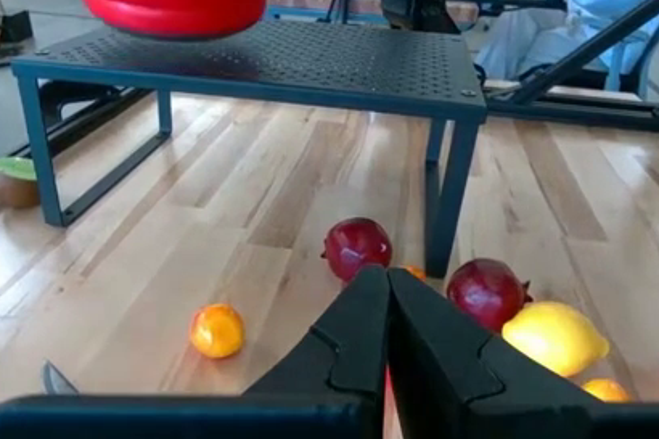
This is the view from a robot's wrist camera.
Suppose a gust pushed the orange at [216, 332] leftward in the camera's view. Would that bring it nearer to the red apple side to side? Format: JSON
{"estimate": "no"}
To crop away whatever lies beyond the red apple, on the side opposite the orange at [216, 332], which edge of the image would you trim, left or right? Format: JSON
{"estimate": "right"}
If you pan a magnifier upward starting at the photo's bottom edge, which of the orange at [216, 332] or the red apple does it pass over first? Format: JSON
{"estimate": "the orange"}
